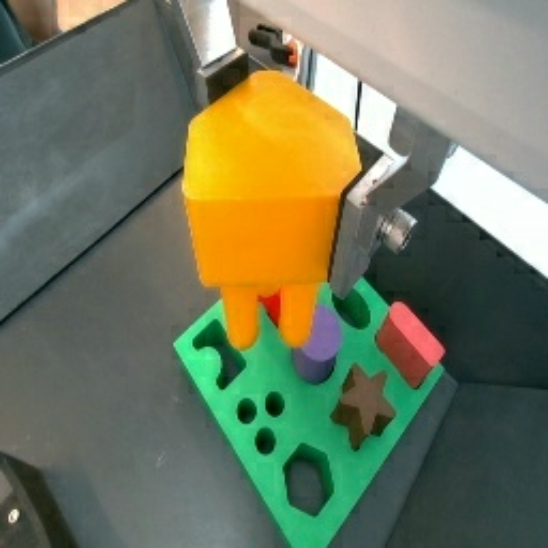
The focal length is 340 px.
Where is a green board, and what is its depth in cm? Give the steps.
Position in the image: (272, 420)
Opposite edges: (234, 446), (385, 357)
Apparent size = sqrt((385 - 234)^2 + (446 - 357)^2) = 175 px
Physical size: about 19.0 cm
Depth = focal length * physical size / apparent size = 340 * 19.0 / 175 = 36.9 cm
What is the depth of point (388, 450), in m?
0.35
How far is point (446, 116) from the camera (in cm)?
6.8
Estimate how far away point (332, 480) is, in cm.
34.1
